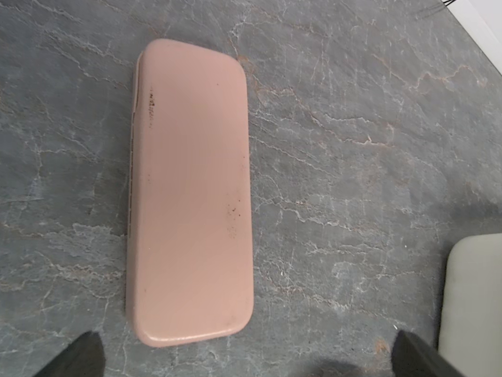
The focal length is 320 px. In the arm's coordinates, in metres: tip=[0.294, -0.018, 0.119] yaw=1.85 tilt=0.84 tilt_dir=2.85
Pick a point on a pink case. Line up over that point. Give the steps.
Pink case: pixel (191, 191)
Where the gripper would land: (165, 298)
Gap right in the picture ~ 0.011 m
Gap up in the picture ~ 0.054 m
Picture right, in the arm's axes = (cos(yaw), sin(yaw)) = (cos(1.85), sin(1.85)) = (-0.276, 0.961)
Picture up, in the arm's axes = (-sin(yaw), cos(yaw)) = (-0.961, -0.276)
Move = gap right * picture right + gap up * picture up = 0.011 * (-0.276, 0.961) + 0.054 * (-0.961, -0.276) = (-0.055, -0.004) m
Target = tip + move = (0.294, -0.018) + (-0.055, -0.004) = (0.239, -0.022) m
Distance to move = sqrt((-0.055)**2 + (-0.004)**2) = 0.055 m
Lined up before moving (within 0.02 m)? 0.055 >= 0.02, so no
